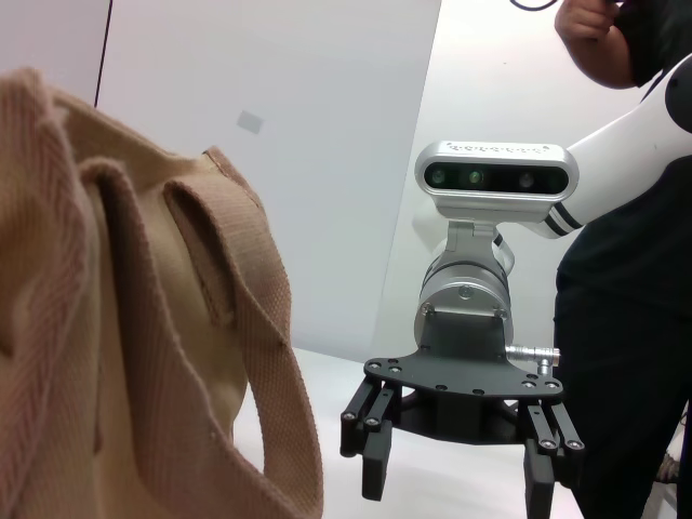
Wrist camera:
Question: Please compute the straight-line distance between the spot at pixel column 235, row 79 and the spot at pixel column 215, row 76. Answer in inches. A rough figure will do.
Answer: Around 1 in

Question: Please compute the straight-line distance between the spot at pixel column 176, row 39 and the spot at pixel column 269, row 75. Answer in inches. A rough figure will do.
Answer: Around 5 in

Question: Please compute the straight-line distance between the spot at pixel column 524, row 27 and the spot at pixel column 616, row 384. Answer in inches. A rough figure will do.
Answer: Around 44 in

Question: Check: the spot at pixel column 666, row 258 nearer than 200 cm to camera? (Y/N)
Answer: Y

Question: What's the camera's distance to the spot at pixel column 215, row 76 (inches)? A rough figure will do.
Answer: Around 31 in

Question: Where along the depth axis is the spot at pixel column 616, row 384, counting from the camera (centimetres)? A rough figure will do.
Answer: Around 86 cm

